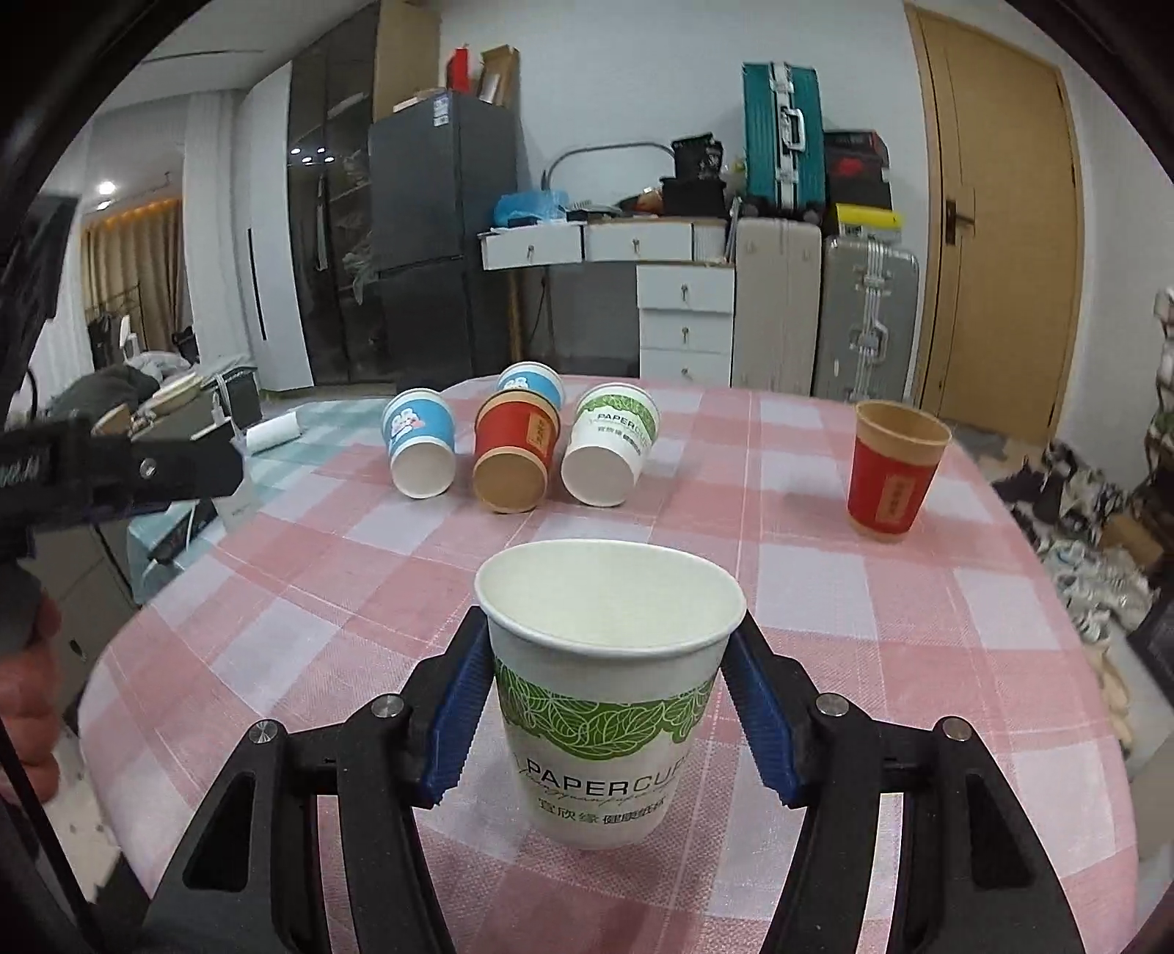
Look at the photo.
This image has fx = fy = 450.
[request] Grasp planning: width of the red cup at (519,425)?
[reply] 5.9 cm
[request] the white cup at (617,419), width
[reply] 5.7 cm
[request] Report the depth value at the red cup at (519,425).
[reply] 32.7 cm
